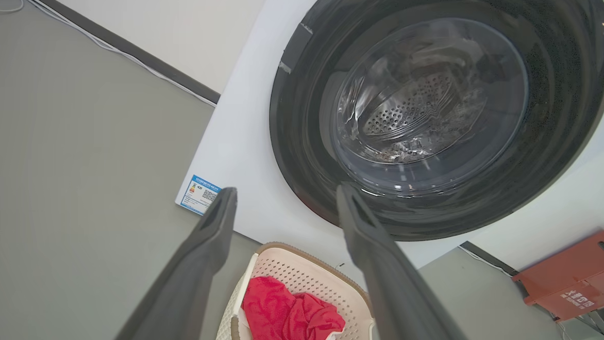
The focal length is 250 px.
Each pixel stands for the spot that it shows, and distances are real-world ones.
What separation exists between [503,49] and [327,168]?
0.340 m

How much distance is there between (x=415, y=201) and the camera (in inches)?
21.97

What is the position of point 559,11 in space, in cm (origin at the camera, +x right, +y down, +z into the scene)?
(34.1, -20.9, 32.7)

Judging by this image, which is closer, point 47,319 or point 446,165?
point 47,319

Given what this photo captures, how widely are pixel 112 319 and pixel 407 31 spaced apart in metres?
0.670

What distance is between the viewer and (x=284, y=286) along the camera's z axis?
59.2 centimetres

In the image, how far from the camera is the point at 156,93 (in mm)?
897

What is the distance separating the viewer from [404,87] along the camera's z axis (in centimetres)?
46.3

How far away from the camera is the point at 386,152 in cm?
54.8

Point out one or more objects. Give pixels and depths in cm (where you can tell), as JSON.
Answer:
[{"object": "basket", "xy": [313, 278], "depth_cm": 60.9}, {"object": "red-brown crate", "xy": [575, 272]}]

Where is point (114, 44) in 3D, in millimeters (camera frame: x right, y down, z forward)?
(-747, -500, 955)

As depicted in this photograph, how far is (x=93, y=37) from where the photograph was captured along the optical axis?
35.45 inches

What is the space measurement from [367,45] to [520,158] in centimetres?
36.1

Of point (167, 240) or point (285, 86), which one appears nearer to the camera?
point (285, 86)

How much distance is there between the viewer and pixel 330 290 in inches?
24.76

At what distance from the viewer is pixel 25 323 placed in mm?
338

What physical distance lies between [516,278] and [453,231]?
5.118 feet
